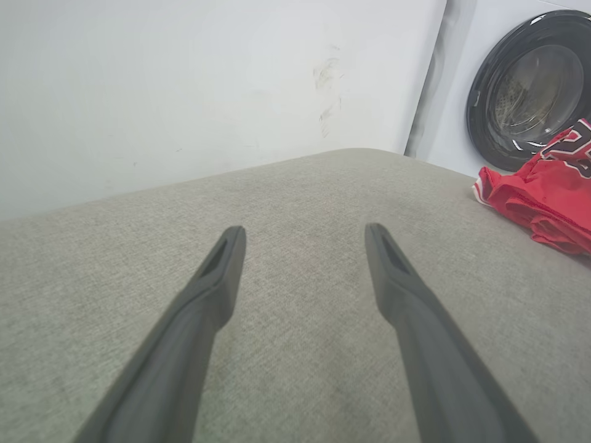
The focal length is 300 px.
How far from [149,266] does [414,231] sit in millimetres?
213

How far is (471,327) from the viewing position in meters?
0.174

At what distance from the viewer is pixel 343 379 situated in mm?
139

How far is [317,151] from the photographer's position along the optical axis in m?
0.748

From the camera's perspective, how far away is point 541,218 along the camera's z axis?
285 millimetres

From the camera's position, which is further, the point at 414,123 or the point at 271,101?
the point at 414,123

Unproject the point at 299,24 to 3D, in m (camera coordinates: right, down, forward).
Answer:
(0.008, -0.377, 0.558)

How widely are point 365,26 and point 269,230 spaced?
0.659 m

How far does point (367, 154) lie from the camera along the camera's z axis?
0.505m

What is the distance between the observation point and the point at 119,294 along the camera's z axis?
0.571 feet

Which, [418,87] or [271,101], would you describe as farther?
[418,87]

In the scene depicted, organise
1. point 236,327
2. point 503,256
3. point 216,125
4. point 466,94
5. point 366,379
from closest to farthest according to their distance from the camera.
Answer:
point 366,379, point 236,327, point 503,256, point 216,125, point 466,94

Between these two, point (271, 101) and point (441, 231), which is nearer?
point (441, 231)

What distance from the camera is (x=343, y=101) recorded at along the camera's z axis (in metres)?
0.731

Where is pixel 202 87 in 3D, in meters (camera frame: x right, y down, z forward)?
(-0.149, -0.217, 0.488)

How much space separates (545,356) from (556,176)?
220mm

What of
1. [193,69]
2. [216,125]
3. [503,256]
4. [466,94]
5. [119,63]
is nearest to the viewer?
[503,256]

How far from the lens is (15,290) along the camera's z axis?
0.171m

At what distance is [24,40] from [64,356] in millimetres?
376

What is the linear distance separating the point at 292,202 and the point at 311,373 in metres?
0.182

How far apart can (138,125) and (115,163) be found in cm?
6.4

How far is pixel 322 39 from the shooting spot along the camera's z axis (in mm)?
609

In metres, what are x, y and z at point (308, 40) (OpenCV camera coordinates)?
(0.025, -0.363, 0.587)
